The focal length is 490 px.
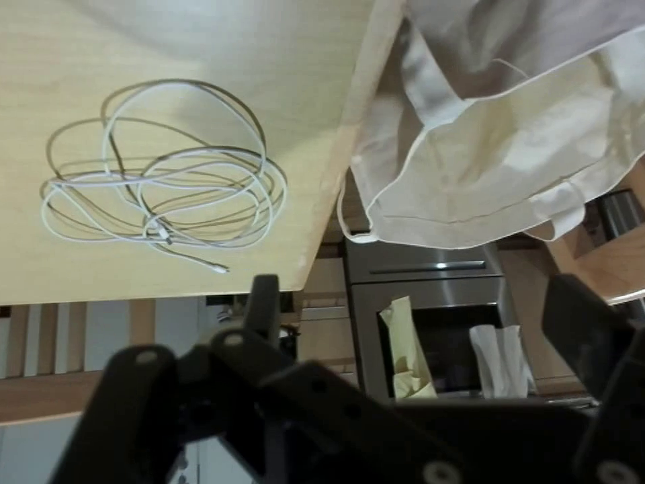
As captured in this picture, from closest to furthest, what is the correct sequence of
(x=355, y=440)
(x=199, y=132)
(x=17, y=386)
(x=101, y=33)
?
(x=355, y=440) → (x=101, y=33) → (x=199, y=132) → (x=17, y=386)

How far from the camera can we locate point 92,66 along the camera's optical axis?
10.98 inches

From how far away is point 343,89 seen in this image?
323mm

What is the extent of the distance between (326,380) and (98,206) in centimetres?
37.3

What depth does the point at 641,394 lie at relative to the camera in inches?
3.55

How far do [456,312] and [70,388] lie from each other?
1.636m

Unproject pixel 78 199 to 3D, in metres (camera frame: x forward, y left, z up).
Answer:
(0.397, 0.197, 0.034)

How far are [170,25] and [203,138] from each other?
9.8 centimetres

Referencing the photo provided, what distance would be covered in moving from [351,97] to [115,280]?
0.364 m

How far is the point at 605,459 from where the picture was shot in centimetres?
7.2

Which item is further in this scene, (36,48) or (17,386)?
(17,386)

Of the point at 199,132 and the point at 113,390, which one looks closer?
the point at 113,390

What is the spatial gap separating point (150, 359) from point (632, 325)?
0.390 feet

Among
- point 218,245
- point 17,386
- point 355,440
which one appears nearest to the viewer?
point 355,440

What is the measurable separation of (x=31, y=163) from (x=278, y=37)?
0.671ft

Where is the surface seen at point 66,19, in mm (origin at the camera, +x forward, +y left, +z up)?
(251, 130, 113)

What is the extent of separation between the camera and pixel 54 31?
0.255 m

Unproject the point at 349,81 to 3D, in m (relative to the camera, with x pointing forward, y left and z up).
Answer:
(0.317, -0.017, 0.104)

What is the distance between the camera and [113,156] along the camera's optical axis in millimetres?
355

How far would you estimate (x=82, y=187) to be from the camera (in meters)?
0.370

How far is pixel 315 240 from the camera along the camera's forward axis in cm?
52.5

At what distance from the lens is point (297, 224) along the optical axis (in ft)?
1.598

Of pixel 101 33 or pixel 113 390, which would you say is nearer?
pixel 113 390
